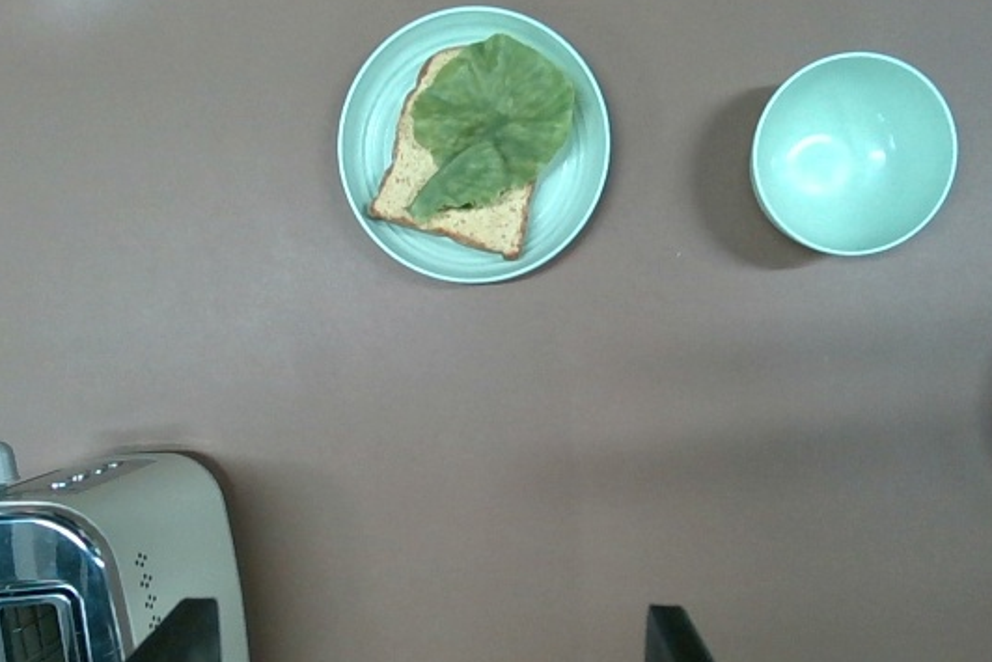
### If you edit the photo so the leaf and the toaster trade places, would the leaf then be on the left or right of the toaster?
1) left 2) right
1

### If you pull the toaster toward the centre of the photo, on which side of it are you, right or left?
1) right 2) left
1

